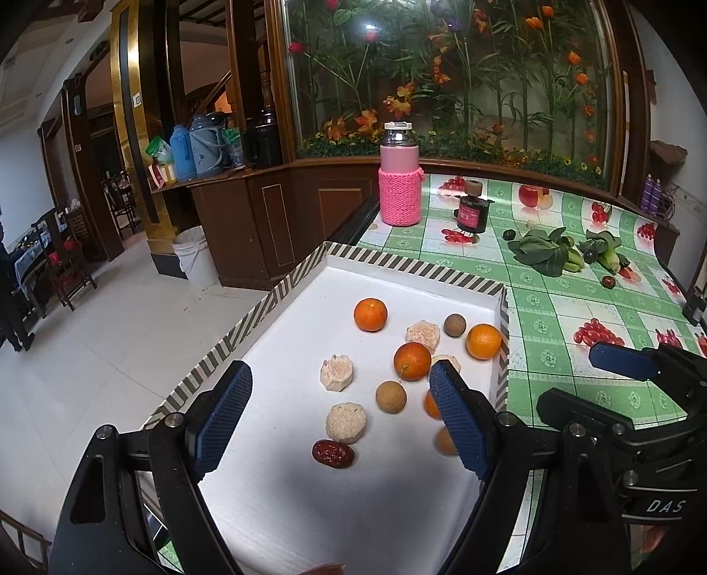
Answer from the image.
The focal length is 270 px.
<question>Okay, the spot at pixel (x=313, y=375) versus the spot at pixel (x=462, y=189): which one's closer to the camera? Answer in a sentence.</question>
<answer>Pretty sure it's the spot at pixel (x=313, y=375).</answer>
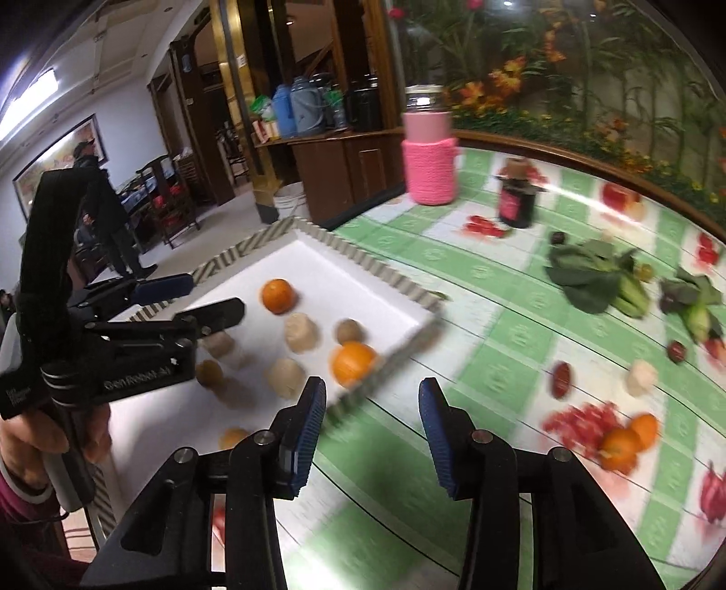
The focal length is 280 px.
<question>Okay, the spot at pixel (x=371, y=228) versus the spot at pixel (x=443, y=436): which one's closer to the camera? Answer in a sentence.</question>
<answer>Pretty sure it's the spot at pixel (x=443, y=436).</answer>
